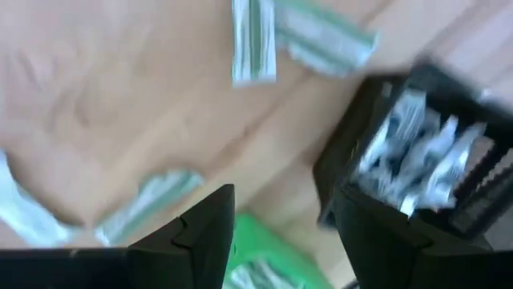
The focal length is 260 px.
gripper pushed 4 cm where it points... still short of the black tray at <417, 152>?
Yes.

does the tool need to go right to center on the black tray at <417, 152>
Yes.

